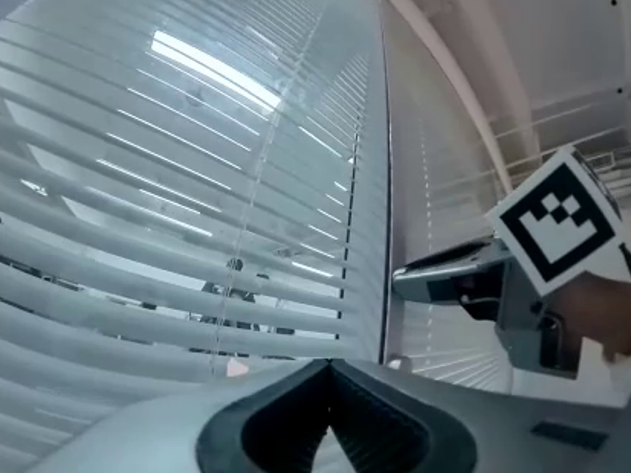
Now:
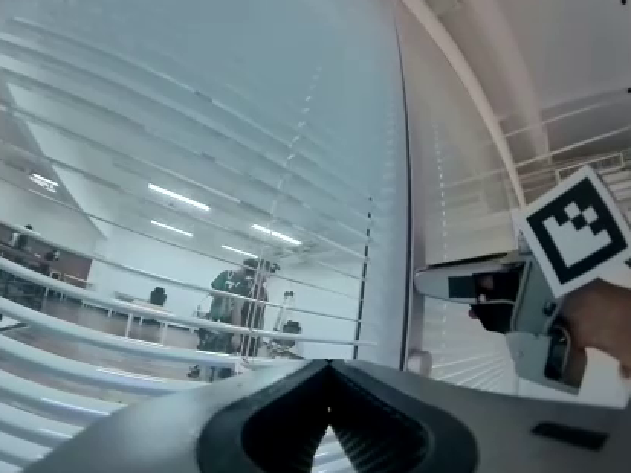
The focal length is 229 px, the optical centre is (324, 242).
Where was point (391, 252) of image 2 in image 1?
[372, 254]
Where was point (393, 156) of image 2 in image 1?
[376, 158]
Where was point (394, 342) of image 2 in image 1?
[374, 347]
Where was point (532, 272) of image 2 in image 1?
[513, 270]
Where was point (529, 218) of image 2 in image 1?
[503, 215]
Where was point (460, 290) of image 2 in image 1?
[441, 294]
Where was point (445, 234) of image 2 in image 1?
[430, 235]
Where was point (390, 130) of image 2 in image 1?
[373, 131]
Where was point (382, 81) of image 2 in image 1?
[367, 83]
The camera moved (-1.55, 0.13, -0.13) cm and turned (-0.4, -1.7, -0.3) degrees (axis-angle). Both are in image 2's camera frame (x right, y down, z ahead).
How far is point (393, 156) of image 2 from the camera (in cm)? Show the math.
Same point in image 1: (376, 158)
Lens distortion: small
Corrected for the turn = (376, 158) rotated by (0.4, 1.7, 0.3) degrees = (384, 156)
Parallax in x = 384 − 393 = -9 px, too small to triangulate
Depth by eye ≈ 31.6 cm
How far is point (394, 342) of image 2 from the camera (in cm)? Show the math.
Same point in image 1: (374, 347)
Lens distortion: too large to triangulate
Depth by eye ≈ 22.7 cm
